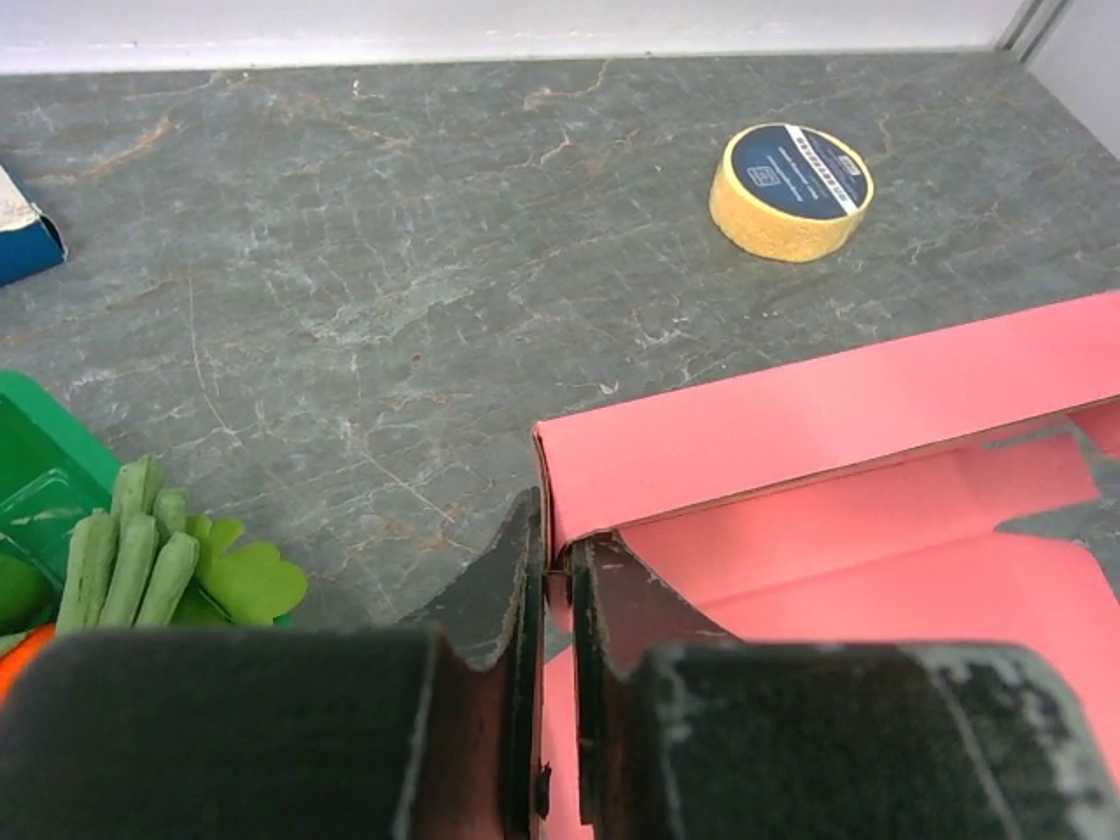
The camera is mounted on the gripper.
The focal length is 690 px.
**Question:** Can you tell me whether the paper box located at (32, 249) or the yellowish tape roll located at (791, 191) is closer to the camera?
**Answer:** the paper box

